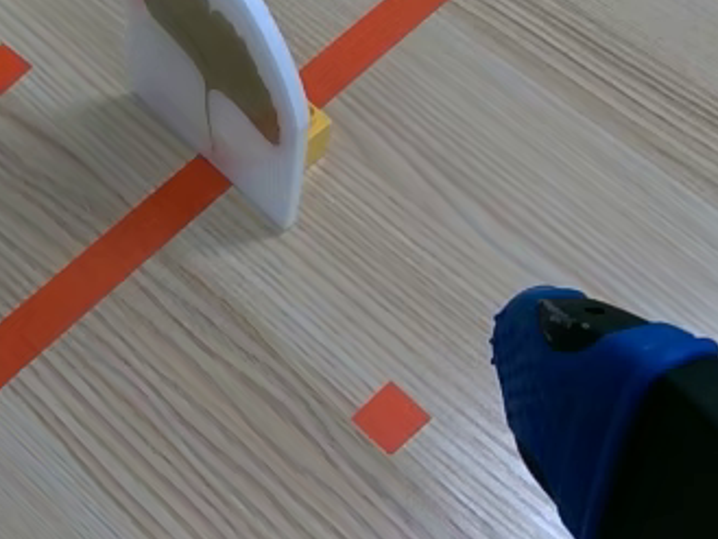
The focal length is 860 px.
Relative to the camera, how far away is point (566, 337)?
10.5cm

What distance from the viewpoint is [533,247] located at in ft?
1.08

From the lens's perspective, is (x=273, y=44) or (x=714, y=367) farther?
(x=273, y=44)

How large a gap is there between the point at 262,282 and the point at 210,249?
0.079 ft

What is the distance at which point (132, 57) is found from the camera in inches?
12.83

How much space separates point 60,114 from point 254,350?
13.1 centimetres

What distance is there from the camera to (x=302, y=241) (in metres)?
0.32

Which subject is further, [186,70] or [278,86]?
[186,70]

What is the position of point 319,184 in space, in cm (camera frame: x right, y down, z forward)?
(-1.6, -3.3, 33.5)

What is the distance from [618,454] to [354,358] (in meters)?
0.21

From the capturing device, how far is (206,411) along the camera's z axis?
0.29m

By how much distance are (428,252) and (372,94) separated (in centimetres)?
7.5

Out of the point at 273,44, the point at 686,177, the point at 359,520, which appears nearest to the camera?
the point at 273,44

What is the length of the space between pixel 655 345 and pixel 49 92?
30.9 cm

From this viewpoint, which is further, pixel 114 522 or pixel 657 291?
pixel 657 291

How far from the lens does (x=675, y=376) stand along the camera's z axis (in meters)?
0.09

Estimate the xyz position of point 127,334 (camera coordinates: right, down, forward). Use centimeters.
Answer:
(-8.4, 2.4, 30.2)

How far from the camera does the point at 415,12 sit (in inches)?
14.80

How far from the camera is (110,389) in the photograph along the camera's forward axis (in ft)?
0.96

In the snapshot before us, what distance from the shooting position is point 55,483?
277 millimetres

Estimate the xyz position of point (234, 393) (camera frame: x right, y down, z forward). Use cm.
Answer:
(-4.4, 4.4, 29.6)

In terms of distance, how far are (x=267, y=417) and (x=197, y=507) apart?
0.126 ft

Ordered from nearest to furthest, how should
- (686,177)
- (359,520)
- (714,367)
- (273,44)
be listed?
(714,367) → (273,44) → (359,520) → (686,177)
